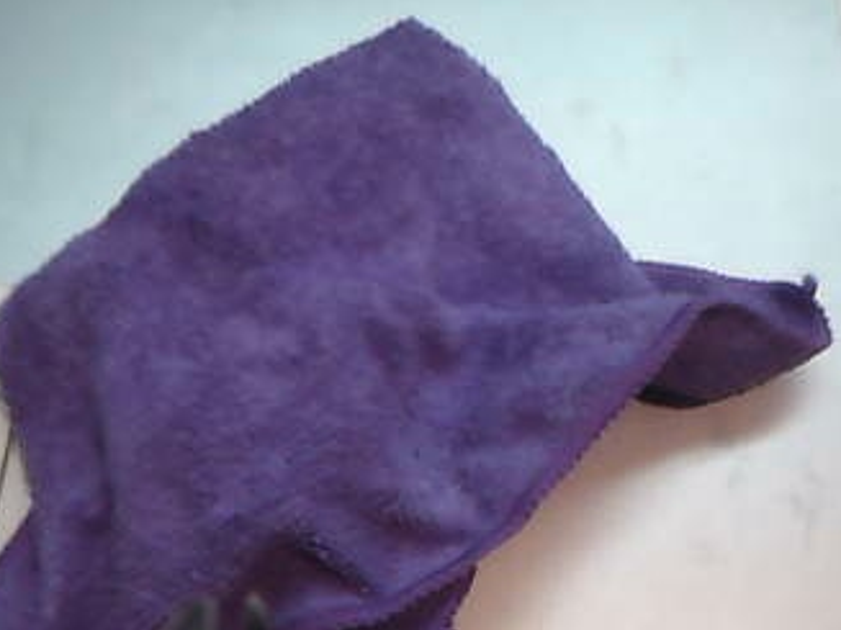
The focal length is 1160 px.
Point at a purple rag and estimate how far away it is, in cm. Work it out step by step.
Position in the image: (343, 335)
Edge pixels: (118, 200), (469, 577)
Size in pixels = √((469 - 118)² + (577 - 200)²) = 515 px
True size ≈ 12.5 cm
Distance from the camera = focal length × true size / size in pixels = 1160 × 12.5 / 515 = 28.2 cm
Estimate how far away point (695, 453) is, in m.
0.305
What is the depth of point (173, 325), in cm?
27.2
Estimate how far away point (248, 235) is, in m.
0.281
